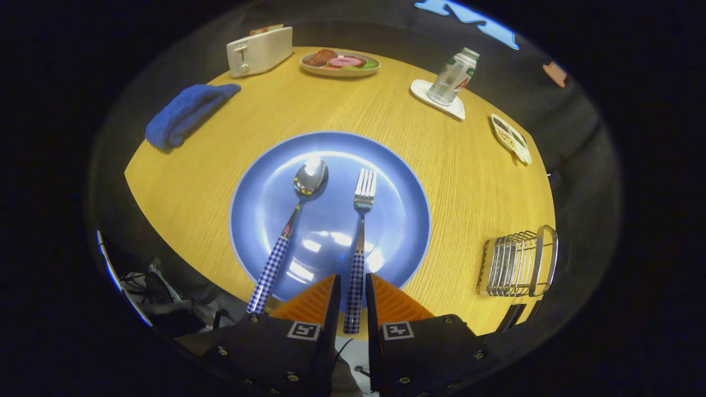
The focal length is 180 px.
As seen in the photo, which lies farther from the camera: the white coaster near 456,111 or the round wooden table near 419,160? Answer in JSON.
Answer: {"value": "white coaster"}
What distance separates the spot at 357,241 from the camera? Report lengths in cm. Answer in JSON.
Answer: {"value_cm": 17.6}
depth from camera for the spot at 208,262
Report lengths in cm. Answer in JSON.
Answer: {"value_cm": 15.2}
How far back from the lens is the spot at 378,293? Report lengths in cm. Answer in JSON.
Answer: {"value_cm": 11.1}
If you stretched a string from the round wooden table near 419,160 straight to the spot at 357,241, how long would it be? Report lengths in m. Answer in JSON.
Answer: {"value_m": 0.163}
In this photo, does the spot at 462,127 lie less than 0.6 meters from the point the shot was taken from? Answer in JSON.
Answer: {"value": true}
